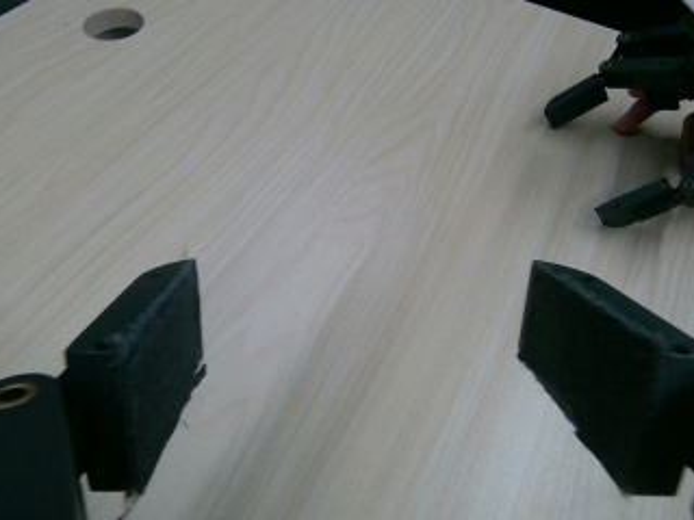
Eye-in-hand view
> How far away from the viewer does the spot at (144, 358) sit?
Around 0.069 meters
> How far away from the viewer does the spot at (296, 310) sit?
Around 0.257 meters
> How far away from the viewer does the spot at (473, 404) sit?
Around 0.239 meters
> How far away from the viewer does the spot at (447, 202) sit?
Around 0.312 meters
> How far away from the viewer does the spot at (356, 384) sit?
Around 0.238 meters
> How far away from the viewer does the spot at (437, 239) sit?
Around 0.294 meters
